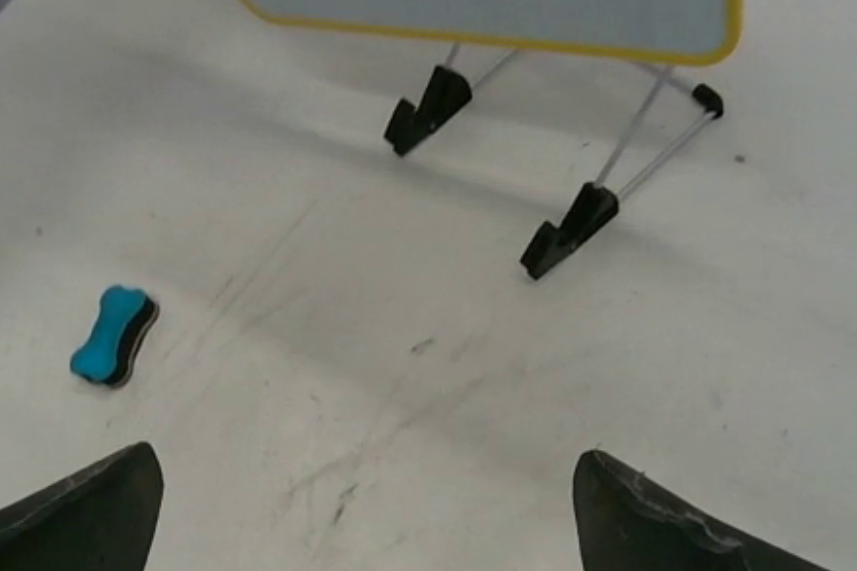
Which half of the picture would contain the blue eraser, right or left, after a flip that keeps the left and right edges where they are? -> Left
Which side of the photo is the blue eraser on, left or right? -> Left
